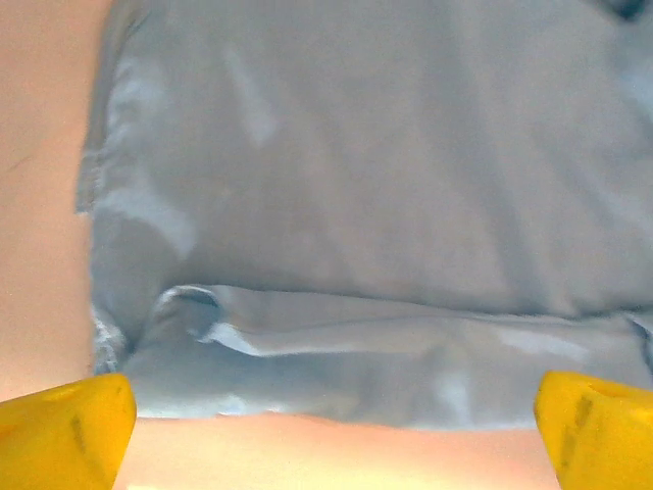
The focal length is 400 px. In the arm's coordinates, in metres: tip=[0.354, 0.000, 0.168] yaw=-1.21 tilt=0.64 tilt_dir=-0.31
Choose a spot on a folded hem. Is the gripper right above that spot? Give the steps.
Folded hem: at (357, 347)
Where the gripper would land: (234, 322)
Offset right in the picture ≈ 0.078 m
Offset up in the picture ≈ -0.024 m
Picture right, in the arm's axes = (cos(yaw), sin(yaw)) = (cos(-1.21), sin(-1.21)) = (0.353, -0.936)
Picture up, in the arm's axes = (-sin(yaw), cos(yaw)) = (0.936, 0.353)
Move = offset right * picture right + offset up * picture up = 0.078 * (0.353, -0.936) + (-0.024) * (0.936, 0.353) = (0.005, -0.081) m
Goal = tip + move = (0.354, 0.000) + (0.005, -0.081) = (0.359, -0.081) m
Distance to move = sqrt(0.005^2 + (-0.081)^2) = 0.081 m
Lined up (within 0.02 m)? 0.081 >= 0.02, so no
